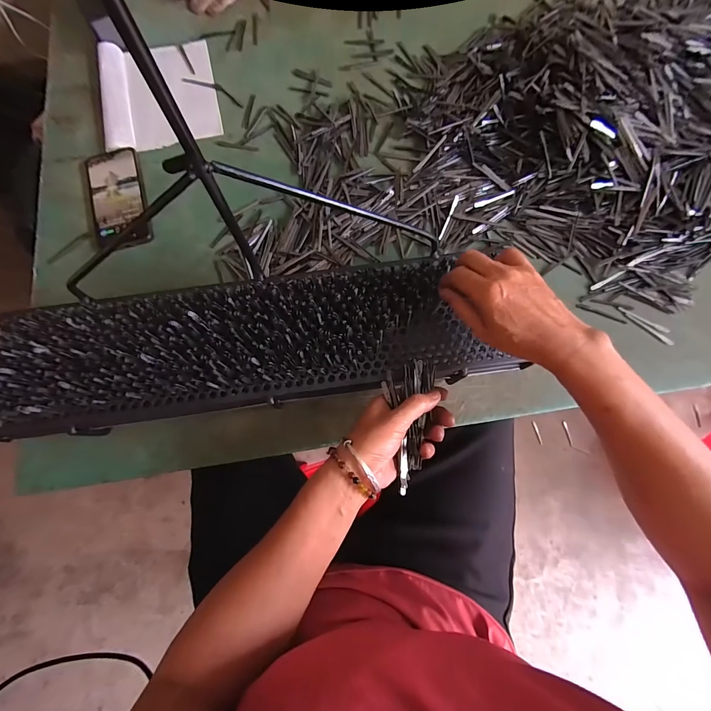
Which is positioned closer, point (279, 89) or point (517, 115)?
point (517, 115)

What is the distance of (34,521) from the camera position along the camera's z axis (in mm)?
1000

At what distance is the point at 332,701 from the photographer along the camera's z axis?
20.2 cm

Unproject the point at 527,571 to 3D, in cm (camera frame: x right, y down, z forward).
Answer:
(48.0, 60.2, 93.6)

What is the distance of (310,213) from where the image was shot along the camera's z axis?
0.479 meters

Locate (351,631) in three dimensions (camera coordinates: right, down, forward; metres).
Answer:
(-0.003, 0.214, 0.260)

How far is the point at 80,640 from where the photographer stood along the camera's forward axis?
3.006 ft

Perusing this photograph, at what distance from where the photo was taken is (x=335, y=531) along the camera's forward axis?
0.974ft

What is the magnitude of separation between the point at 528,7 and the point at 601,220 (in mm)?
436

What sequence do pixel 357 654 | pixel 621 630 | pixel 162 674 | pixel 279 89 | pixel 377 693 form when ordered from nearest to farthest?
pixel 377 693
pixel 357 654
pixel 162 674
pixel 279 89
pixel 621 630

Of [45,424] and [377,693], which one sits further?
[45,424]

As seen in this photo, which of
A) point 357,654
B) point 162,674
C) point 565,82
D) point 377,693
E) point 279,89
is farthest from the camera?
point 279,89

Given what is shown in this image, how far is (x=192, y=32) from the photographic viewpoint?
573 millimetres

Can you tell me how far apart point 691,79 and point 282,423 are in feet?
2.448

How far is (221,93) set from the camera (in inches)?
21.61

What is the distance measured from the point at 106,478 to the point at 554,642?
3.800 feet

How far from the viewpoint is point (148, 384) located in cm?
35.1

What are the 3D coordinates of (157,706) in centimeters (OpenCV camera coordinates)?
(-13.6, 24.1, 23.1)

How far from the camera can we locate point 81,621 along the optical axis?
93.3 centimetres

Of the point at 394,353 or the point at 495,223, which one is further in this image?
the point at 495,223

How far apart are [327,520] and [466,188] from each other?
477 mm

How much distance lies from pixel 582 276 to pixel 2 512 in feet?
5.245

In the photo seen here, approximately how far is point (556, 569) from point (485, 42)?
1.228m
